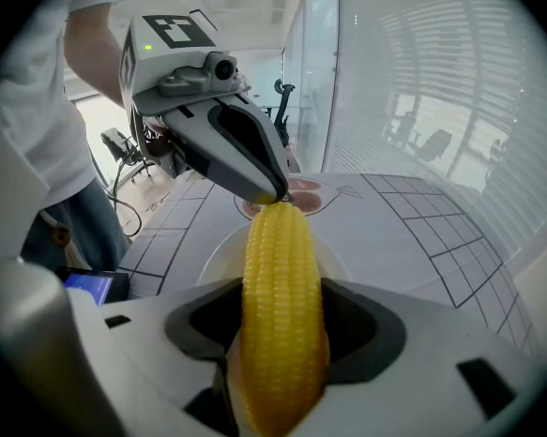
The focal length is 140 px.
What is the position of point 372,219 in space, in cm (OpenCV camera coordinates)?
(13.4, 0.3, 16.6)

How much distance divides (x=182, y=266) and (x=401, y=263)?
9.20 inches

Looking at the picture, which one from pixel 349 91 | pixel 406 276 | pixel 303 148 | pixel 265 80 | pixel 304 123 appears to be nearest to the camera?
pixel 406 276

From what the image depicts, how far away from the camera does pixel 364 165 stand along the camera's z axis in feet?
1.767

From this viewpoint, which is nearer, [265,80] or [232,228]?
[232,228]

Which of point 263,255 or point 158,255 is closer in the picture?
point 263,255

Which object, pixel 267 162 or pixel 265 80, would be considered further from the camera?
pixel 265 80

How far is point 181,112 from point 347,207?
0.710ft

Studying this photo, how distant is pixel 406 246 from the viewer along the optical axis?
0.129 meters

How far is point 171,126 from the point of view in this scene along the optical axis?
73mm

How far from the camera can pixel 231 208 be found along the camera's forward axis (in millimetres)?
199

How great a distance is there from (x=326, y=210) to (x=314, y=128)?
1.252 metres

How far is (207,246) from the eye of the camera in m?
0.152

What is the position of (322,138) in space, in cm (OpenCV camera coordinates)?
(37.8, -63.0, 96.7)

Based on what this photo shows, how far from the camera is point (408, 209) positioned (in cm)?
17.4

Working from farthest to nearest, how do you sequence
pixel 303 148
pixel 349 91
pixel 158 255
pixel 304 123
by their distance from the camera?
pixel 303 148 → pixel 304 123 → pixel 349 91 → pixel 158 255

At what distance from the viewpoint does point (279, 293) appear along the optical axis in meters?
0.071

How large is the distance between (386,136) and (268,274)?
59.9 centimetres

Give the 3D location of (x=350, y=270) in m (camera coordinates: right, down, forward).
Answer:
(0.074, 0.052, 0.122)

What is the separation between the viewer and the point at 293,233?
95 mm

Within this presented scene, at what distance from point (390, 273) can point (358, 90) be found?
77.1cm

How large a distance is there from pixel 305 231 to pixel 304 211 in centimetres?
9.2

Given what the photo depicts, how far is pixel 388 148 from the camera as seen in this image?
0.374m
